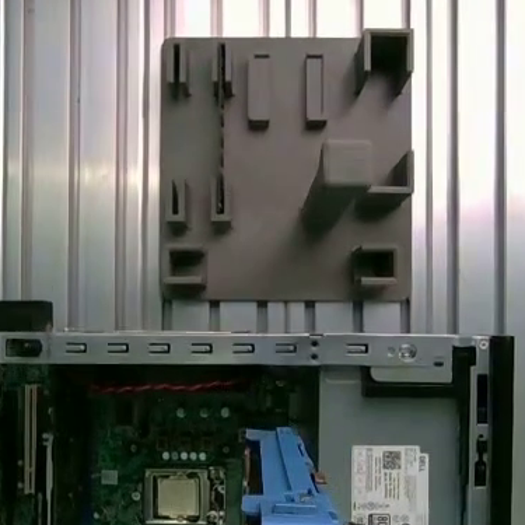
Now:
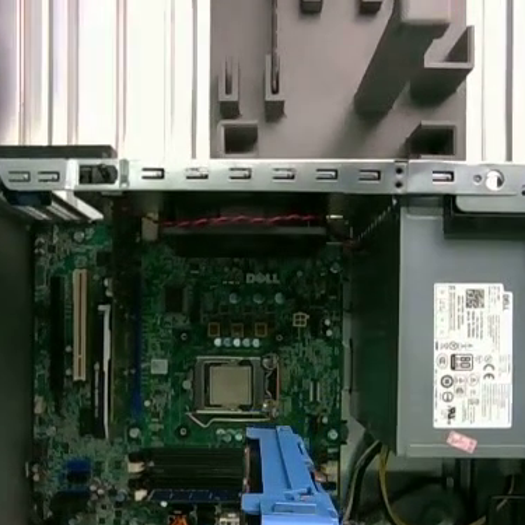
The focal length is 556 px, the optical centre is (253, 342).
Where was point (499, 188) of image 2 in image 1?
[411, 359]
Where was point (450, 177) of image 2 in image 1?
[364, 349]
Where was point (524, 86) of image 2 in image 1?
[468, 198]
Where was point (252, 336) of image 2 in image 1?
[199, 450]
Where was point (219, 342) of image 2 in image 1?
[166, 455]
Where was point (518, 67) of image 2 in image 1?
[463, 180]
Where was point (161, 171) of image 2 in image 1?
[84, 345]
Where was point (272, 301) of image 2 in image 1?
[218, 415]
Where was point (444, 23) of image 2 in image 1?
[364, 184]
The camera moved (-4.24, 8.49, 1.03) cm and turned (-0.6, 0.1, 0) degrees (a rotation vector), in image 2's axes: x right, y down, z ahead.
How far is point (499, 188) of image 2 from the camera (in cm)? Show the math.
In image 1: (411, 359)
Lens distortion: small
With the camera's turn undone = (411, 359) rotated by (0.6, -0.1, 0) degrees = (410, 353)
Disparity in y = 353 - 188 = 165 px
Pixels from centre = 353 - 342 = 11 px
Depth = (focal length * move down - pixels from centre * move ahead) / disparity = (556 * 8.49 - 11 * 1.03) / 165 = (4720.44 - 11.33) / 165 = 4709.11 / 165 = 28.5 cm
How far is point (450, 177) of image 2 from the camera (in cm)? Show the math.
In image 1: (364, 349)
Lens distortion: small
With the camera's turn undone = (364, 349) rotated by (0.6, -0.1, 0) degrees = (363, 343)
Disparity in y = 343 - 177 = 166 px
Pixels from centre = 343 - 342 = 1 px
Depth = (focal length * move down - pixels from centre * move ahead) / disparity = (556 * 8.49 - 1 * 1.03) / 166 = (4720.44 - 1.03) / 166 = 4719.41 / 166 = 28.4 cm
